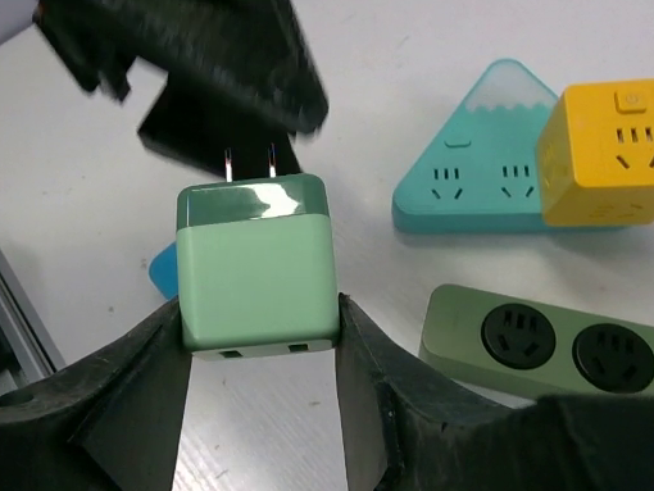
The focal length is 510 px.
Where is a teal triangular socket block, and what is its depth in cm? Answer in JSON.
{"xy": [473, 180], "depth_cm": 31.8}
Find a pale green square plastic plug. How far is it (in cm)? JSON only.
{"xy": [258, 269], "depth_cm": 12.8}
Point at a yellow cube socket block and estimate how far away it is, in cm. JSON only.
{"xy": [611, 154], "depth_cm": 24.6}
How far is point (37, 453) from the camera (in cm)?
5.5
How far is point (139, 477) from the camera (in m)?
0.094
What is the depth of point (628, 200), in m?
0.254
